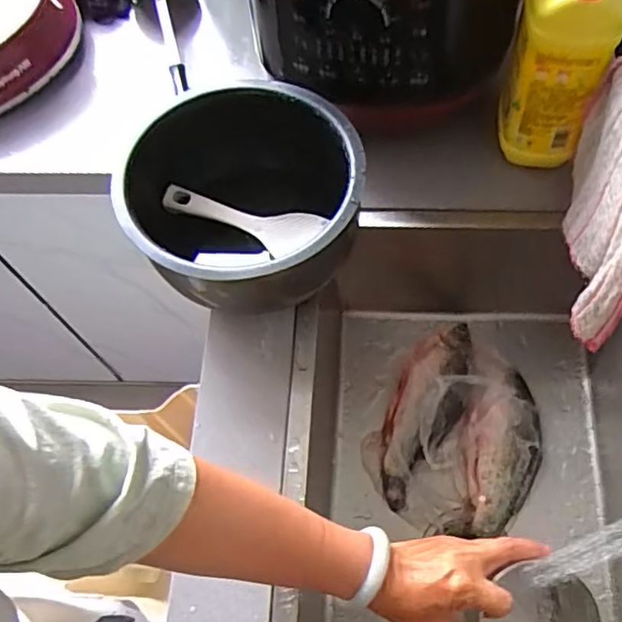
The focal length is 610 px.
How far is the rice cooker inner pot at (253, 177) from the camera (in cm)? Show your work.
Endpoints: (111, 197), (361, 197)
Actual size ≈ 25.8 cm
Size in pixels = 361 - 111 = 250 px
Distance from the camera = focal length · actual size / size in pixels = 610 · 25.8 / 250 = 63.0 cm
